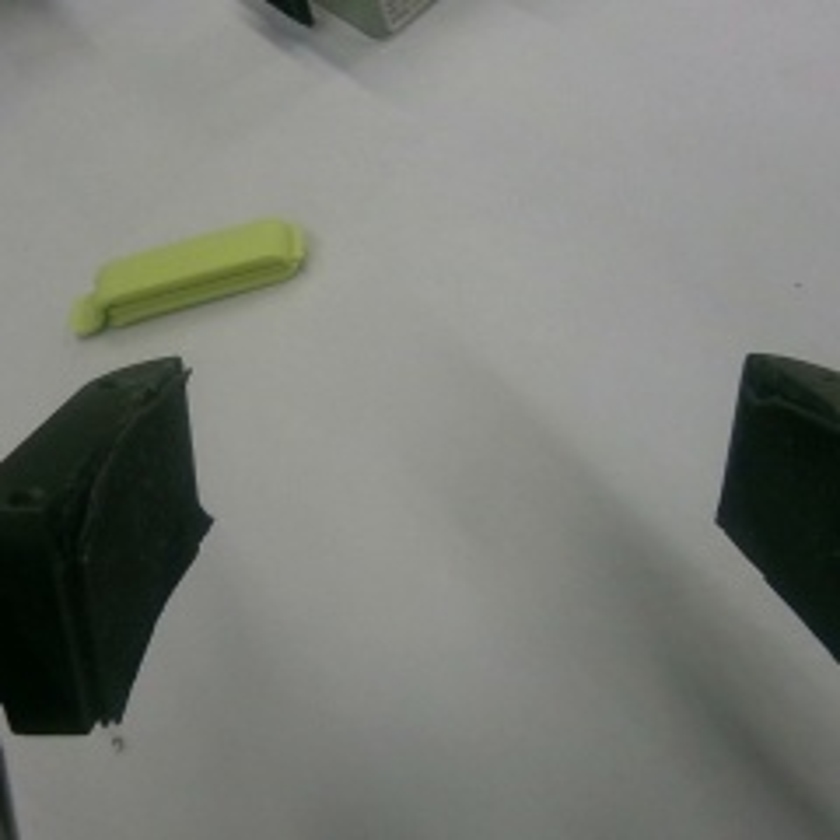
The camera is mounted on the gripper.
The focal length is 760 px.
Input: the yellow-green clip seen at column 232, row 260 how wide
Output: About 1.5 centimeters, judging by the image.
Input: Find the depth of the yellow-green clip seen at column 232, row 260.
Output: I'd estimate 18.4 centimeters.
